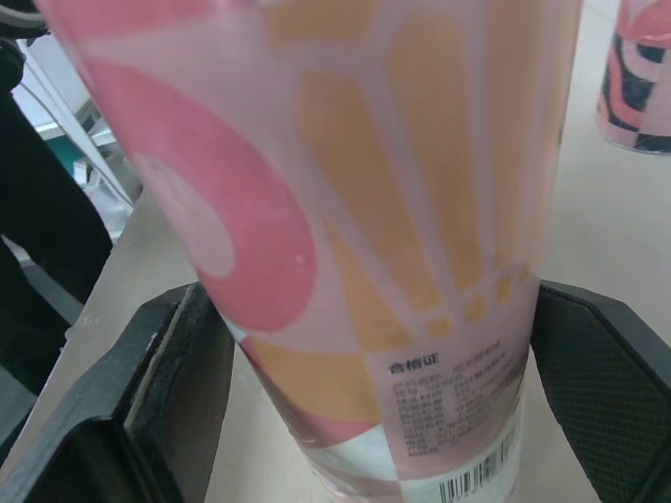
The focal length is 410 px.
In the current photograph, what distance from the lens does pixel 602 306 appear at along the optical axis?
7.0 centimetres

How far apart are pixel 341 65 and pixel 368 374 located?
42mm

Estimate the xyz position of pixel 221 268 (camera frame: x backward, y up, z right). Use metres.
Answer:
(-0.059, -0.002, -0.017)

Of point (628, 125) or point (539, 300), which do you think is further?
point (628, 125)

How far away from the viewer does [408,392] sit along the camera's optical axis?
0.202 feet

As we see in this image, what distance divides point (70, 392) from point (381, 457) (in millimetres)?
50

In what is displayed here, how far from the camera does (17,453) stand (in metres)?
0.15

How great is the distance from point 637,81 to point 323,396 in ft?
0.74

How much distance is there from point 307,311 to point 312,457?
4.1 cm

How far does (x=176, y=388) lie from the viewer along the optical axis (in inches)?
2.37

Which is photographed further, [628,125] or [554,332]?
[628,125]

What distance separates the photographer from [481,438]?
0.07 metres

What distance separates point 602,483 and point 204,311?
7.3 cm

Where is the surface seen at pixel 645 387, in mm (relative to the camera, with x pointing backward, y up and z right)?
(-59, -19, 45)

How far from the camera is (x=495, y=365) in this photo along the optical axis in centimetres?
6.4

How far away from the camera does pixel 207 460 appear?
6.9cm

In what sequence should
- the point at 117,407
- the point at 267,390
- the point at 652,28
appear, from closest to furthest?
the point at 117,407 → the point at 267,390 → the point at 652,28

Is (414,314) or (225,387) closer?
(414,314)

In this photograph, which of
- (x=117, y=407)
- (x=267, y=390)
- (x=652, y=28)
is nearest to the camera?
(x=117, y=407)

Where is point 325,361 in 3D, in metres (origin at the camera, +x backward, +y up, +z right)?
(-0.061, -0.016, -0.002)

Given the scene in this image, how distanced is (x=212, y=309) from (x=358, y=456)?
1.47 inches

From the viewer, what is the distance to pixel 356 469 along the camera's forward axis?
0.07 metres

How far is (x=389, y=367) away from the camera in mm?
59
